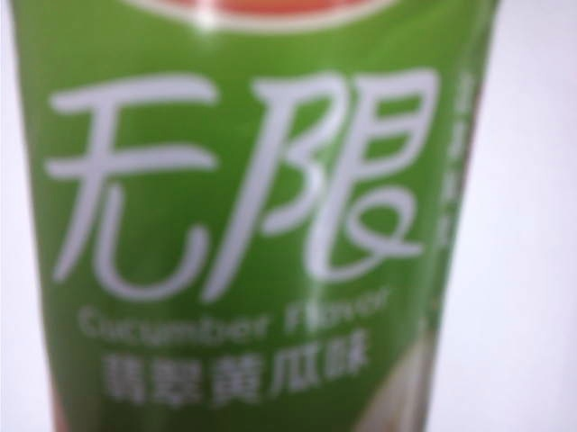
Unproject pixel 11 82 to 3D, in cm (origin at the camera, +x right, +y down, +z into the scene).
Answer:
(-21.1, -10.0, 30.3)

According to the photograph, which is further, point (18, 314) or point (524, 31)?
point (18, 314)

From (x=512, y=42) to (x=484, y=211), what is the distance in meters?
0.101

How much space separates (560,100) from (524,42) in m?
0.040

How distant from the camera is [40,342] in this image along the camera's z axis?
0.320m

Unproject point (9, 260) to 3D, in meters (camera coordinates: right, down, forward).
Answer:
(-0.222, 0.034, 0.318)

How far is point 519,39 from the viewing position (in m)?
0.242

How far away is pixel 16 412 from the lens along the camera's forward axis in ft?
1.081

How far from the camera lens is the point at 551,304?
0.253 m

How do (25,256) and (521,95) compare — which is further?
(25,256)

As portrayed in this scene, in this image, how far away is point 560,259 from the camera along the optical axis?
249 millimetres

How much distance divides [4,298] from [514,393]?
0.376 metres

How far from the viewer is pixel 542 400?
10.19 inches

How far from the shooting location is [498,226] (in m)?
0.254

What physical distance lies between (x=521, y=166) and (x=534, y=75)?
0.054 m

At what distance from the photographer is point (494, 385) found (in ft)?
0.862

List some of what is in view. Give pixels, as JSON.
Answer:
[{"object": "tub", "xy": [253, 207]}]
